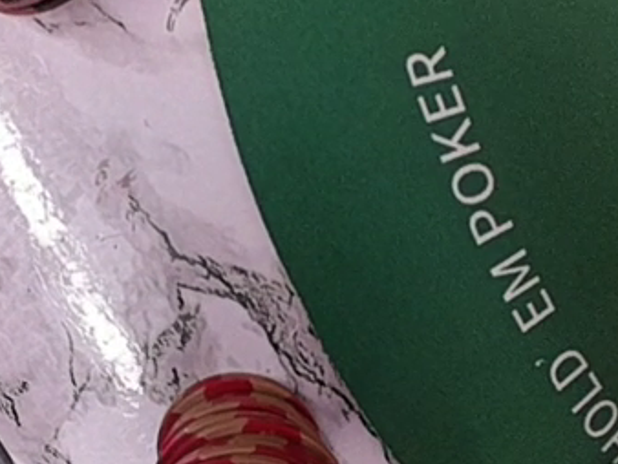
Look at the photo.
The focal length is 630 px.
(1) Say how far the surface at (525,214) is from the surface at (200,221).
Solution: 7.8 cm
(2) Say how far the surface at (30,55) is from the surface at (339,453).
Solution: 12.5 cm
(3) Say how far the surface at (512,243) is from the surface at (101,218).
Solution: 9.8 cm
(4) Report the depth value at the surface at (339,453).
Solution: 15.0 cm
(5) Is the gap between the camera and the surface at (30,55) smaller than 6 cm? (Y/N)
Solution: N
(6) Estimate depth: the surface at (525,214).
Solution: 14.7 cm
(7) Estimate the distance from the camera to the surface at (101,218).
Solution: 14.3 cm
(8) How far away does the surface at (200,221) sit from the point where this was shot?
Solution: 14.5 cm
